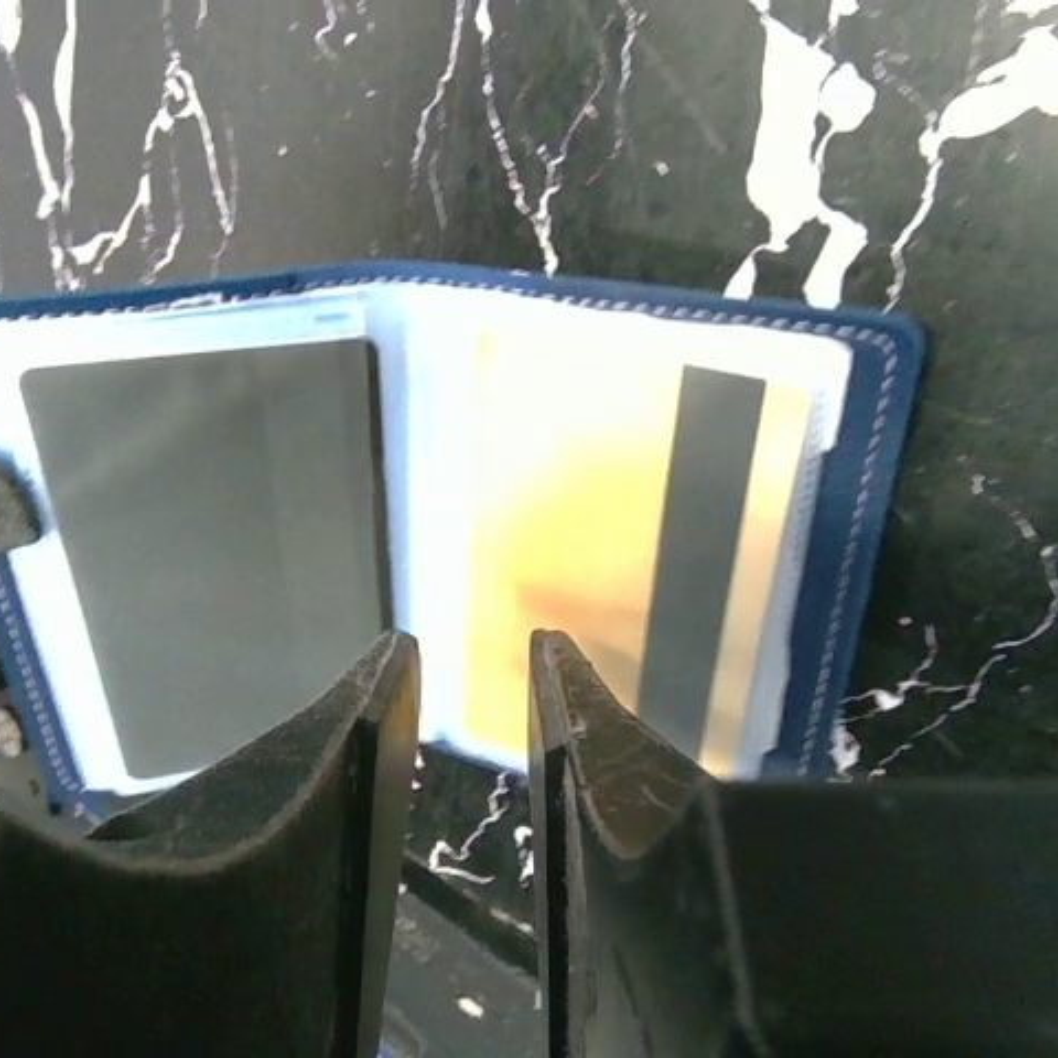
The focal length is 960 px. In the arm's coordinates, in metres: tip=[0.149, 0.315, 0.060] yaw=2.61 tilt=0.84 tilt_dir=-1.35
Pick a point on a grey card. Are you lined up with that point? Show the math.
Grey card: pixel (210, 541)
Where the gripper would land if lowered straight down: (559, 604)
Error right in the picture ≈ -0.041 m
Error up in the picture ≈ 0.014 m
Picture right, in the arm's axes = (cos(yaw), sin(yaw)) = (cos(2.61), sin(2.61)) = (-0.862, 0.507)
Picture up, in the arm's axes = (-sin(yaw), cos(yaw)) = (-0.507, -0.862)
Move = error right × picture right + error up × picture up = -0.041 × (-0.862, 0.507) + 0.014 × (-0.507, -0.862) = (0.028, -0.033) m
New position = tip + move = (0.149, 0.315) + (0.028, -0.033) = (0.177, 0.282) m
Length of the move = √(0.028² + (-0.033)²) = 0.043 m
Lined up (within 0.02 m)? 0.043 ≥ 0.02, so no
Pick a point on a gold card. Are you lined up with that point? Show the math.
Gold card: pixel (574, 552)
Where the gripper would land if lowered straight down: (559, 604)
Error right in the picture ≈ 0.002 m
Error up in the picture ≈ 0.010 m
Picture right, in the arm's axes = (cos(yaw), sin(yaw)) = (cos(2.61), sin(2.61)) = (-0.862, 0.507)
Picture up, in the arm's axes = (-sin(yaw), cos(yaw)) = (-0.507, -0.862)
Move = error right × picture right + error up × picture up = 0.002 × (-0.862, 0.507) + 0.010 × (-0.507, -0.862) = (-0.007, -0.008) m
New position = tip + move = (0.149, 0.315) + (-0.007, -0.008) = (0.142, 0.307) m
Length of the move = √((-0.007)² + (-0.008)²) = 0.011 m
Lined up (within 0.02 m)? 0.011 < 0.02, so yes
